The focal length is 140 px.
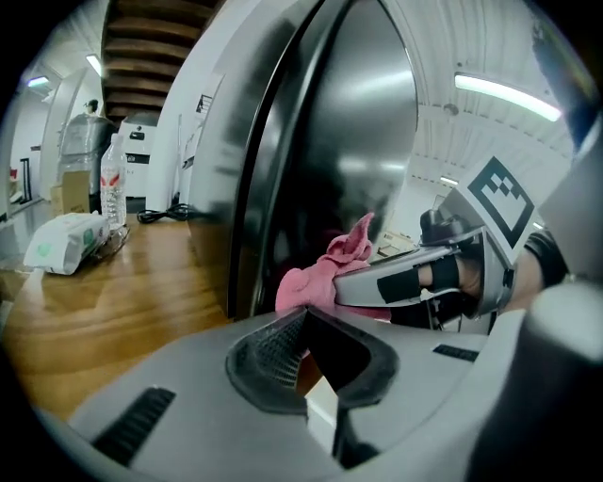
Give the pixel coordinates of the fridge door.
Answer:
(330, 141)

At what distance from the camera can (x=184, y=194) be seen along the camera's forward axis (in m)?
0.94

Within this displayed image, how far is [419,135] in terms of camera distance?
6.781 feet

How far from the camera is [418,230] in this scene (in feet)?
13.52

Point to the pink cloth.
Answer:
(324, 274)

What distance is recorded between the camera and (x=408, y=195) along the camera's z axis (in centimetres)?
439.5

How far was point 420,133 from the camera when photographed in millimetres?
2000
